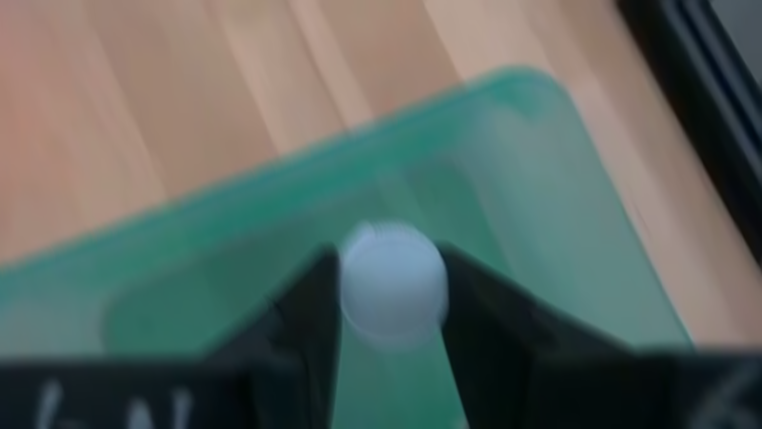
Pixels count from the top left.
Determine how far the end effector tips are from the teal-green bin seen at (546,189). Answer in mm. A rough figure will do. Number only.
120

